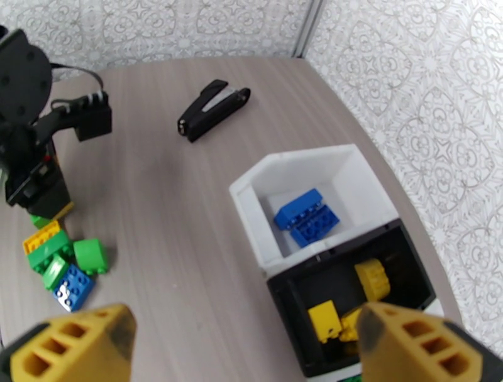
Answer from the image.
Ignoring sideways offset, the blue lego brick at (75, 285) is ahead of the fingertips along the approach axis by 95 millimetres.
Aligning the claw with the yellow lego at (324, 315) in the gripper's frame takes 79 millimetres right and 148 millimetres down.
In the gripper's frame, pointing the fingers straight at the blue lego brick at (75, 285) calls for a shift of 191 millimetres left and 108 millimetres down.
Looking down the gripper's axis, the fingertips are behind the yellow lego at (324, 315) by 107 millimetres.
